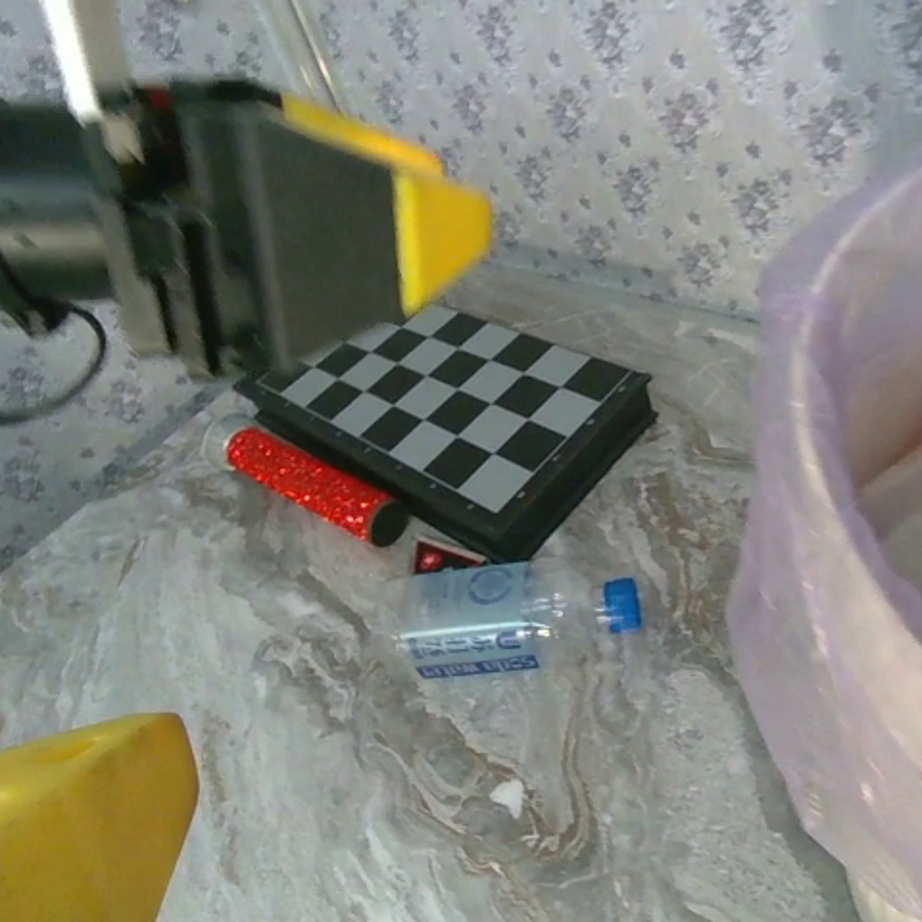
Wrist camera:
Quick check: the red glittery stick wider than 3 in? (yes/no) No.
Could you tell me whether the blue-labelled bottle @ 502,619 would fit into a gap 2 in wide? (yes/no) No.
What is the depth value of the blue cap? About 17.4 in.
